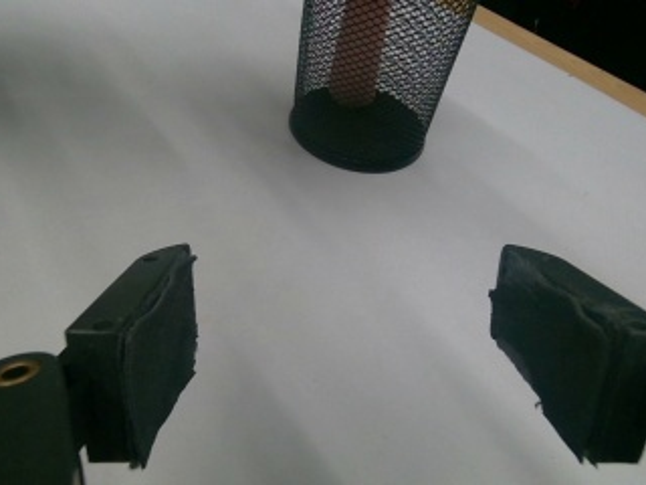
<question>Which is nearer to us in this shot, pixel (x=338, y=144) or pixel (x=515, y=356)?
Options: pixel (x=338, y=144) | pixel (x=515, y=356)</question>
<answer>pixel (x=515, y=356)</answer>
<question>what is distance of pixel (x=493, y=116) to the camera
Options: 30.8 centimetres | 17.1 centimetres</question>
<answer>30.8 centimetres</answer>
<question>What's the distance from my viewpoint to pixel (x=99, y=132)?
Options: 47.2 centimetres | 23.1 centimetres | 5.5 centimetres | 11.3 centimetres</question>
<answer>23.1 centimetres</answer>
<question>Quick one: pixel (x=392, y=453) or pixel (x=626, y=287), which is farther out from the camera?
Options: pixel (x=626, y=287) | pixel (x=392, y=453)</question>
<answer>pixel (x=626, y=287)</answer>
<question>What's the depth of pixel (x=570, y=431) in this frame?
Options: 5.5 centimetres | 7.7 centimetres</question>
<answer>7.7 centimetres</answer>
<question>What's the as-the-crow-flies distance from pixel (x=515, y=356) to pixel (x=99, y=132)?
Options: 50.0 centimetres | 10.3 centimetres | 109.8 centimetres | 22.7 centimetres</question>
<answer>22.7 centimetres</answer>
